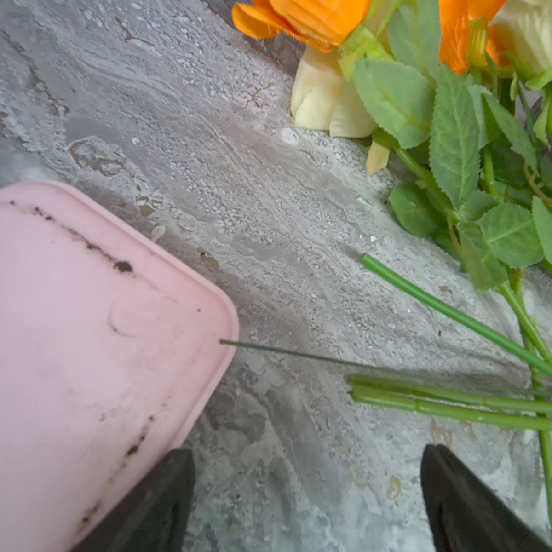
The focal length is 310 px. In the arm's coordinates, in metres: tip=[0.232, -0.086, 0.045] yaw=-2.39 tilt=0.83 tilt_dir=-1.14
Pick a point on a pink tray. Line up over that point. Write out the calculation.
Pink tray: at (53, 361)
Spot straight below the gripper: (279, 439)
Gap right in the image: about -0.074 m
Gap up in the image: about 0.025 m
Image right, in the arm's axes = (cos(yaw), sin(yaw)) = (cos(-2.39), sin(-2.39)) = (-0.731, -0.683)
Image up, in the arm's axes = (-sin(yaw), cos(yaw)) = (0.683, -0.731)
Move = gap right * image right + gap up * image up = -0.074 * (-0.731, -0.683) + 0.025 * (0.683, -0.731) = (0.071, 0.032) m
Target = tip + move = (0.232, -0.086) + (0.071, 0.032) = (0.303, -0.054) m
Distance to move = sqrt(0.071^2 + 0.032^2) = 0.078 m
Lined up to begin with (within 0.02 m)? 0.078 >= 0.02, so no
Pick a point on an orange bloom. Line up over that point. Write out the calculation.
Orange bloom: at (319, 21)
Spot straight below the gripper: (279, 439)
Gap right in the image: about -0.001 m
Gap up in the image: about 0.148 m
Image right, in the arm's axes = (cos(yaw), sin(yaw)) = (cos(-2.39), sin(-2.39)) = (-0.731, -0.683)
Image up, in the arm's axes = (-sin(yaw), cos(yaw)) = (0.683, -0.731)
Move = gap right * image right + gap up * image up = -0.001 * (-0.731, -0.683) + 0.148 * (0.683, -0.731) = (0.102, -0.108) m
Target = tip + move = (0.232, -0.086) + (0.102, -0.108) = (0.334, -0.194) m
Distance to move = sqrt(0.102^2 + (-0.108)^2) = 0.149 m
Lined up to begin with (within 0.02 m)? 0.149 >= 0.02, so no
